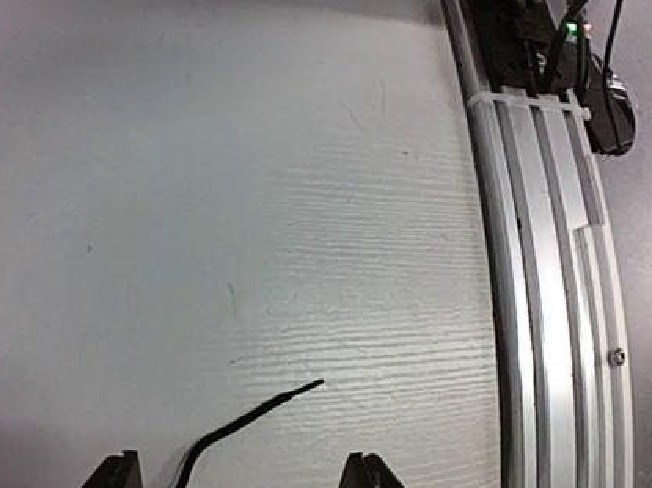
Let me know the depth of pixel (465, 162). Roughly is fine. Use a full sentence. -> Pixel (465, 162) is at a depth of 32 centimetres.
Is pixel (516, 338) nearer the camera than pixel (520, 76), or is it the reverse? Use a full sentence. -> From the camera's viewpoint, the closer of pixel (516, 338) and pixel (520, 76) is pixel (516, 338).
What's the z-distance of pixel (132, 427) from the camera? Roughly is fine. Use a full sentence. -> From the lens, pixel (132, 427) is about 23 centimetres away.
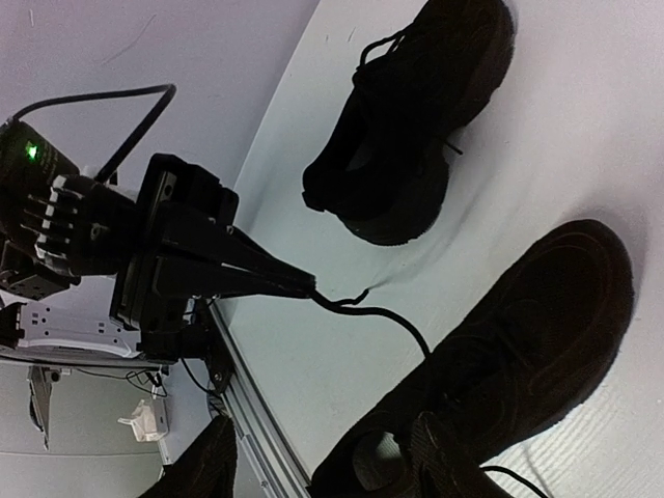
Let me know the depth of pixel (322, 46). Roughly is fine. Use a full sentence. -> Pixel (322, 46) is at a depth of 51 centimetres.
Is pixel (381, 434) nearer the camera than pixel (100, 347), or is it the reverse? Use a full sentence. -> From the camera's viewpoint, the closer of pixel (381, 434) and pixel (100, 347) is pixel (381, 434).
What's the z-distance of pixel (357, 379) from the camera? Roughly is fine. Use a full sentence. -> From the lens, pixel (357, 379) is about 36 centimetres away.
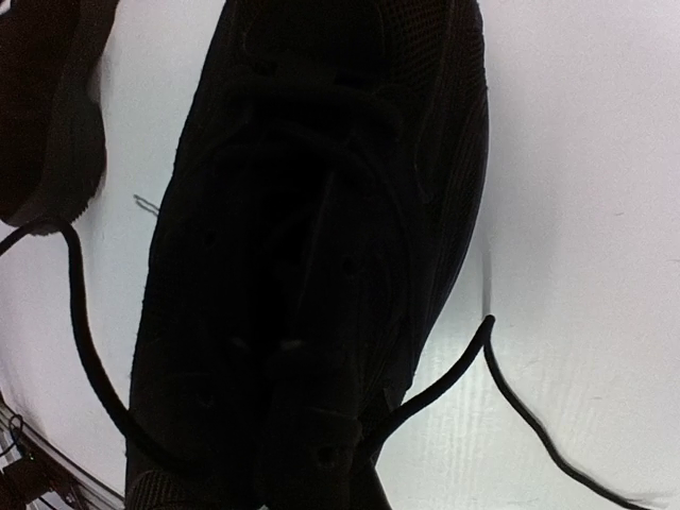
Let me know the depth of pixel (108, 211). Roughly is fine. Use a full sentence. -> Pixel (108, 211) is at a depth of 23 centimetres.
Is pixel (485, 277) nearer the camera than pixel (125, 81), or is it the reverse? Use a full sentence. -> From the camera's viewpoint, the closer of pixel (485, 277) and pixel (125, 81) is pixel (485, 277).
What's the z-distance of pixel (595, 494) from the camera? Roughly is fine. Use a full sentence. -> From the lens, pixel (595, 494) is about 14 centimetres away.
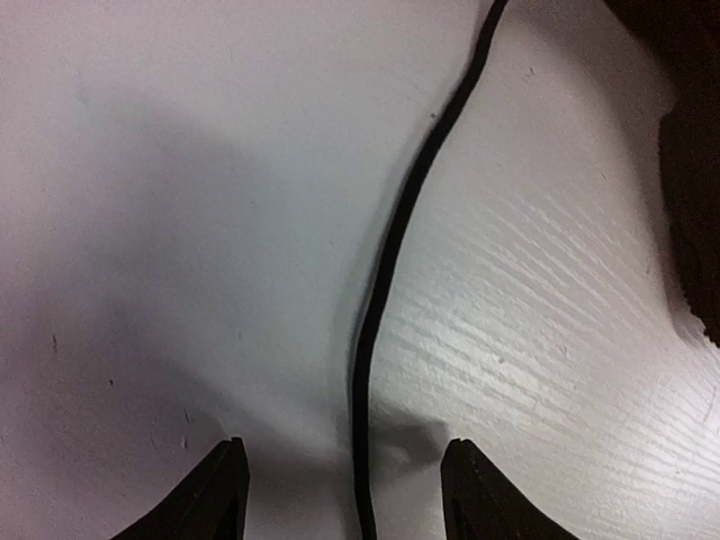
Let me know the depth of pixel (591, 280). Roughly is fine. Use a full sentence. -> Pixel (591, 280) is at a depth of 10 centimetres.
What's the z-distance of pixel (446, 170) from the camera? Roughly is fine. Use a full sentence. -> From the lens, pixel (446, 170) is about 10 centimetres away.
